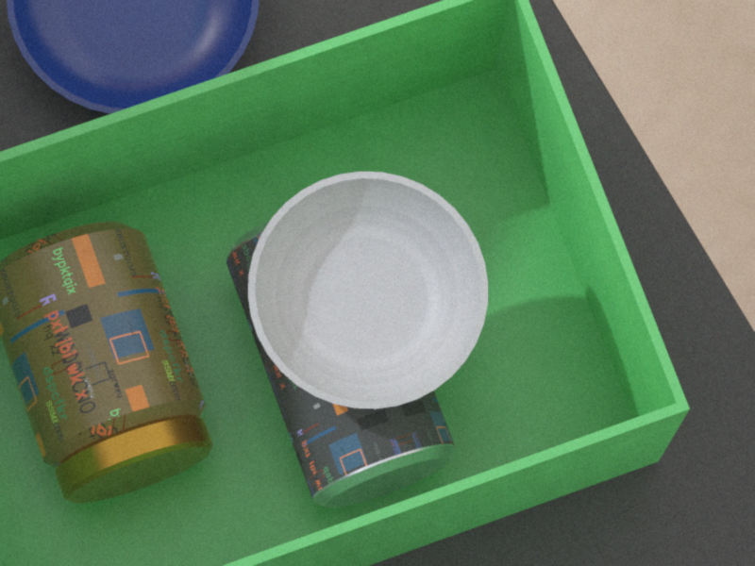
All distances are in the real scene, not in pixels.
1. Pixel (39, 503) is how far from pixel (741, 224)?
Looks like 0.63 metres.
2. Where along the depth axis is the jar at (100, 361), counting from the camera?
1.37 metres or so.
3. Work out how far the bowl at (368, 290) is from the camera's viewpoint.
Roughly 1.38 metres.
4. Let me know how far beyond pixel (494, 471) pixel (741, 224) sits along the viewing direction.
Approximately 0.60 metres.
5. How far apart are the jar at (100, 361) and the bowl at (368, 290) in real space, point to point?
Best guess: 0.12 metres.
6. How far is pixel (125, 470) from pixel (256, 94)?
It's about 0.17 metres.
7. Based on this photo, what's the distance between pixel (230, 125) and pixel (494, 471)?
~0.21 metres
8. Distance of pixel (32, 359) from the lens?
1.38 metres from the camera.
